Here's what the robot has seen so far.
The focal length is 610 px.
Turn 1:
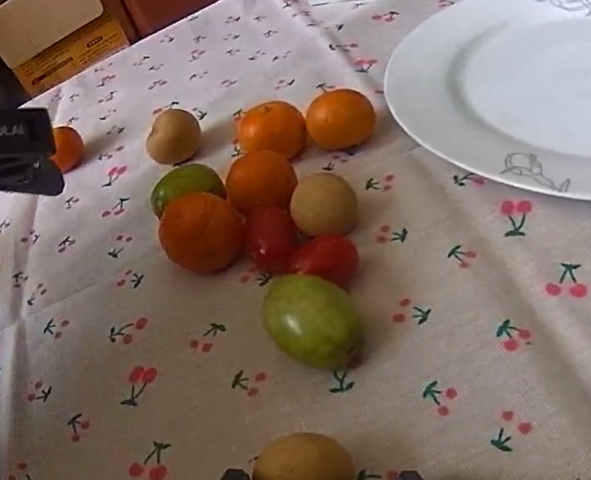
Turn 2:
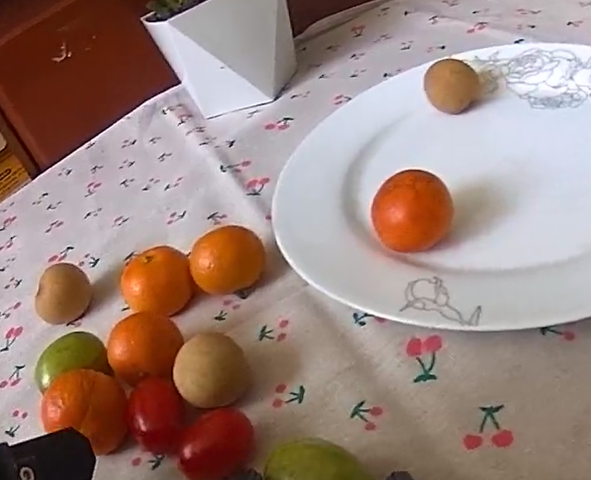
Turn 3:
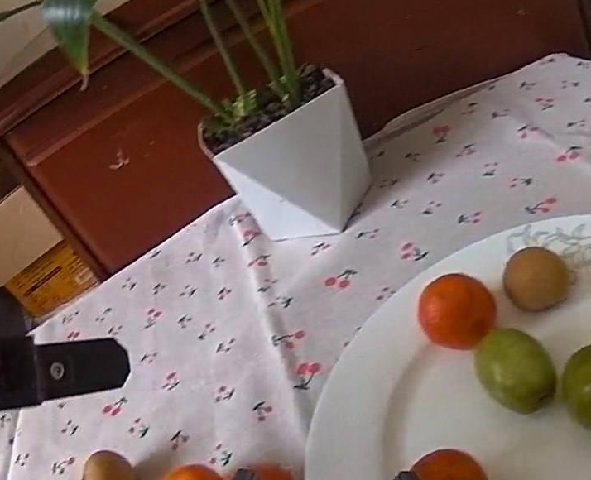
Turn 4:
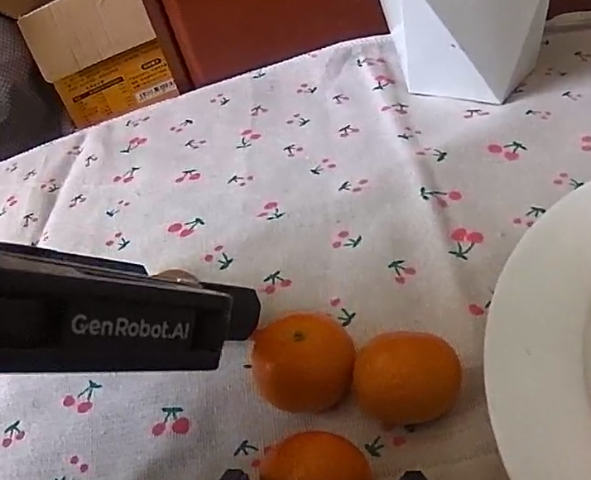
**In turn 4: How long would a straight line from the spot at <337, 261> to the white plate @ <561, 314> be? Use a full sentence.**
distance from the spot at <337, 261> to the white plate @ <561, 314> is roughly 3.6 inches

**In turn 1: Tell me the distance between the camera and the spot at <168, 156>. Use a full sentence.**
Along the camera's viewing axis, the spot at <168, 156> is 12.5 inches out.

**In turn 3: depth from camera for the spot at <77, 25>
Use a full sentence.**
The camera depth at the spot at <77, 25> is 7.8 inches.

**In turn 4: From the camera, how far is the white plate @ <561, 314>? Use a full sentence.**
Looking through the camera, the white plate @ <561, 314> is about 7.1 inches away.

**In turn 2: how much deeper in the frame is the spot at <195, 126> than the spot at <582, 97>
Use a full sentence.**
Taking the spot at <582, 97> as the reference, the spot at <195, 126> is farther away by 6.2 inches.

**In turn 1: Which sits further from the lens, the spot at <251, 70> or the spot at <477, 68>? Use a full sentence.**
Of the two, the spot at <477, 68> and the spot at <251, 70>, the farther is the spot at <251, 70>.

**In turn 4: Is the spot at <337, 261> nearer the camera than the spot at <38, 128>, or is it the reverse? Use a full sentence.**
Of the spot at <337, 261> and the spot at <38, 128>, the one in front from the camera's view is the spot at <337, 261>.

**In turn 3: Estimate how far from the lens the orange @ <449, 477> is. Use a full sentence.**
The depth of the orange @ <449, 477> is 7.2 inches.

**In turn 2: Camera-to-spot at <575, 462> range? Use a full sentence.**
The camera sees the spot at <575, 462> at a depth of 5.9 inches.

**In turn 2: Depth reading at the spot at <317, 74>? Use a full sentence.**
In camera coordinates, the spot at <317, 74> has a depth of 17.1 inches.

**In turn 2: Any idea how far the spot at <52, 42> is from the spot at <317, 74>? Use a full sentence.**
Between the spot at <52, 42> and the spot at <317, 74>, the distance is 7.9 inches.

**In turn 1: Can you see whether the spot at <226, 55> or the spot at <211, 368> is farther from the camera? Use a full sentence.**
Between the spot at <211, 368> and the spot at <226, 55>, the one that lies farther from the camera is the spot at <226, 55>.

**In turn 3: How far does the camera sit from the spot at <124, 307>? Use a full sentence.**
Relative to the camera, the spot at <124, 307> sits at a depth of 17.1 inches.

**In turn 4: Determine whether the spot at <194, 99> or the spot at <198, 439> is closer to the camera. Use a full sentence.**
Between the spot at <194, 99> and the spot at <198, 439>, the one that comes first in depth is the spot at <198, 439>.

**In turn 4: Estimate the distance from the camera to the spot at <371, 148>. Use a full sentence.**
The depth of the spot at <371, 148> is 11.7 inches.

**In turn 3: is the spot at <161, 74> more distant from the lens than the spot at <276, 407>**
yes

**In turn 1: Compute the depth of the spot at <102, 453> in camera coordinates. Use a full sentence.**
Along the camera's viewing axis, the spot at <102, 453> is 7.9 inches out.

